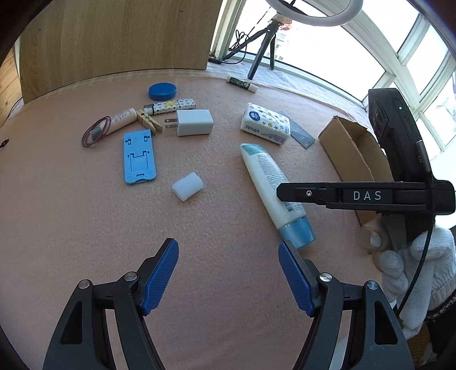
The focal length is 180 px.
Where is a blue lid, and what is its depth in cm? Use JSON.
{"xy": [162, 91], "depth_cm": 24.4}
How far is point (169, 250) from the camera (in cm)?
9.6
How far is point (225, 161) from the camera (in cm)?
22.0
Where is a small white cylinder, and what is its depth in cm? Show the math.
Position in the image: (189, 185)
Endpoints: (176, 194), (200, 178)
Span in pixels = √((200 - 176)² + (194 - 178)²) = 29 px
True span ≈ 3.1 cm
Distance = focal length × true span / span in pixels = 180 × 3.1 / 29 = 19.2 cm
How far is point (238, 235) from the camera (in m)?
0.179
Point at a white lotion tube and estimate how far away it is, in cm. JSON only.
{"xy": [288, 217], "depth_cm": 17.2}
